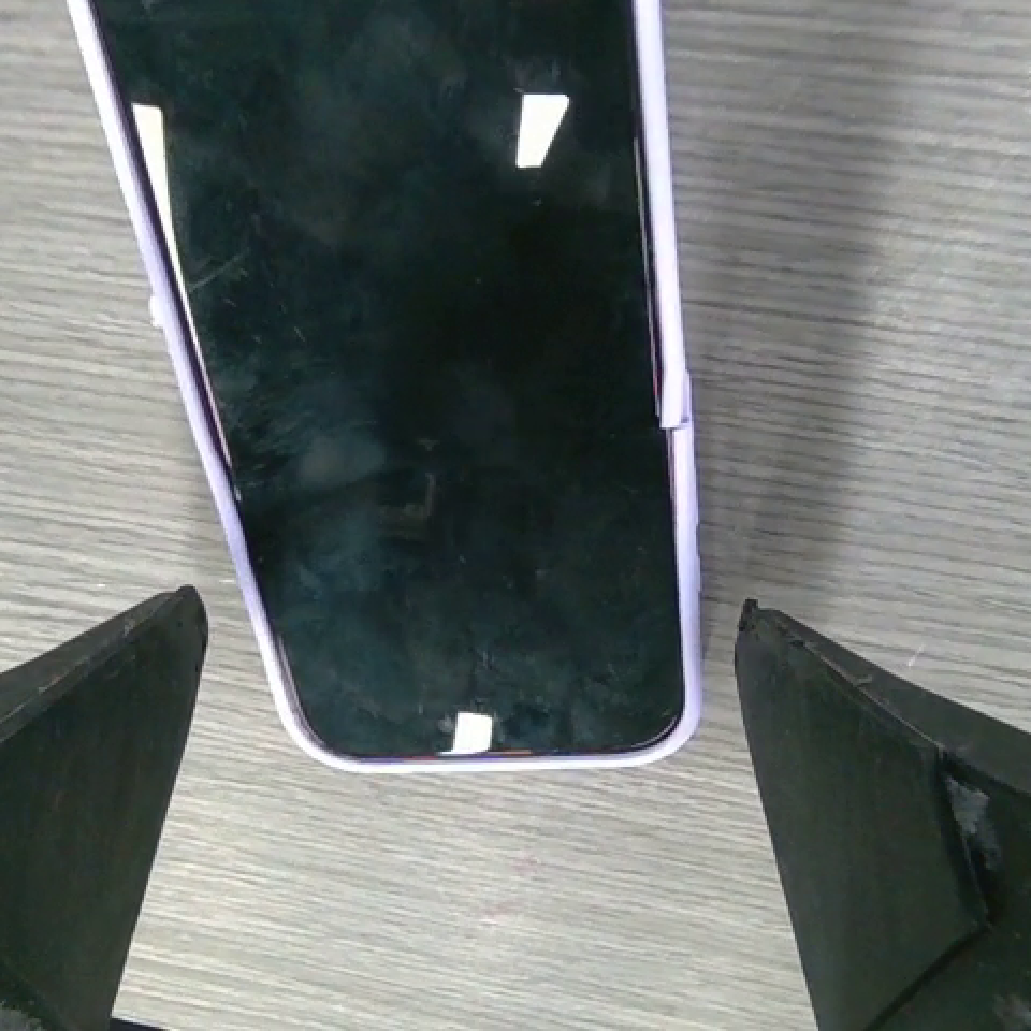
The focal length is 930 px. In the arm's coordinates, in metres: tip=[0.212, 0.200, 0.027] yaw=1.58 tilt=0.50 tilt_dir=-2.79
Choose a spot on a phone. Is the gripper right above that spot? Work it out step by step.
Phone: pixel (391, 155)
Where the gripper would land: (467, 612)
Error right in the image ≈ -0.010 m
Error up in the image ≈ 0.070 m
Image right, in the arm's axes = (cos(yaw), sin(yaw)) = (cos(1.58), sin(1.58)) = (-0.009, 1.000)
Image up, in the arm's axes = (-sin(yaw), cos(yaw)) = (-1.000, -0.009)
Move = error right * image right + error up * image up = -0.010 * (-0.009, 1.000) + 0.070 * (-1.000, -0.009) = (-0.070, -0.011) m
Target = tip + move = (0.212, 0.200) + (-0.070, -0.011) = (0.142, 0.189) m
Length of the move = sqrt((-0.070)^2 + (-0.011)^2) = 0.071 m
Lined up (within 0.02 m)? 0.071 >= 0.02, so no
